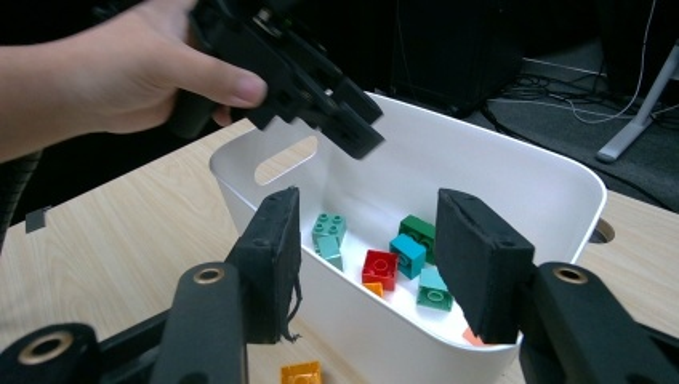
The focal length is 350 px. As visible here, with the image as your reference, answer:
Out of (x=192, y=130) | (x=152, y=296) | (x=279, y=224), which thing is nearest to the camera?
(x=279, y=224)

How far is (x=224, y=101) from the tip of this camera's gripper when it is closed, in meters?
0.120

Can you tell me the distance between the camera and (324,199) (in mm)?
425

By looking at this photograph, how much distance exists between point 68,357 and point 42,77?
19.0 centimetres

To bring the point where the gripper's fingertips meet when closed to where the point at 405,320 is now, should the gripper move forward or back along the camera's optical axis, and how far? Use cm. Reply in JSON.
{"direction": "forward", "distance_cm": 5.3}

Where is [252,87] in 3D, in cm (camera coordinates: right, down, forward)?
(-4.6, -5.5, 18.5)

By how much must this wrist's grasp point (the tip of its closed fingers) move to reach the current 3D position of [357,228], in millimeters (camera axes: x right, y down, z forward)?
(13, 36, 295)

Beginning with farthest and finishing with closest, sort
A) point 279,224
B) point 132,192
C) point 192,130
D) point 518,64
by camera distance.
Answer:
point 518,64 → point 132,192 → point 192,130 → point 279,224

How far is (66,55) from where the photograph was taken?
177mm

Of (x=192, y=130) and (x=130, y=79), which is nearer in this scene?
(x=130, y=79)

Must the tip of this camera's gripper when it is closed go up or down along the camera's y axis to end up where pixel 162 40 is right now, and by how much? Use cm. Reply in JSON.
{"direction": "up", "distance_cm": 8.4}

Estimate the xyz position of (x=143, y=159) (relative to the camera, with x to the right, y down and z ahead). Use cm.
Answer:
(-52.0, -8.6, 92.1)

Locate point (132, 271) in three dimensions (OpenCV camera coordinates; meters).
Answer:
(-0.232, 0.090, 0.388)

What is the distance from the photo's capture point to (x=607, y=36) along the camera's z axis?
1.808 m

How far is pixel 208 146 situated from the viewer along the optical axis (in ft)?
1.901

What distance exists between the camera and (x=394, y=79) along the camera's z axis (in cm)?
192.3

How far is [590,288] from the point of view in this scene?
0.062m

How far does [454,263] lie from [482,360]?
0.096 metres

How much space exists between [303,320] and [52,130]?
0.232 m

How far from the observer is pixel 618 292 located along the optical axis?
32.8cm

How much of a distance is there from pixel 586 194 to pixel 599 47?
232.5cm

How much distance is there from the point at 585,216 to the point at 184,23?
0.273 m

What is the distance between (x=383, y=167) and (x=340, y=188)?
0.067 metres

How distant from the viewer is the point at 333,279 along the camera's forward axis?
0.199 meters

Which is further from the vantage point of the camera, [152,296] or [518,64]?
[518,64]

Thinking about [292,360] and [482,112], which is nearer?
[292,360]

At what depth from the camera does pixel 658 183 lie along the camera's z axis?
4.435ft
